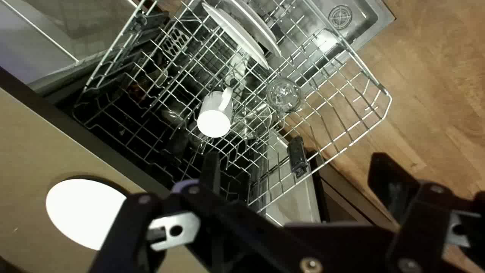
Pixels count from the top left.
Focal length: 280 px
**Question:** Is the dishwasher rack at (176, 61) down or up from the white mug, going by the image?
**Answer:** up

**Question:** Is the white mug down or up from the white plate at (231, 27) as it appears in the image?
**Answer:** down

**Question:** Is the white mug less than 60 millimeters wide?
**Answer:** No

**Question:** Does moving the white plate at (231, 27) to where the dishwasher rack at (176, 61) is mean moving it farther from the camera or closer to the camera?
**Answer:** farther

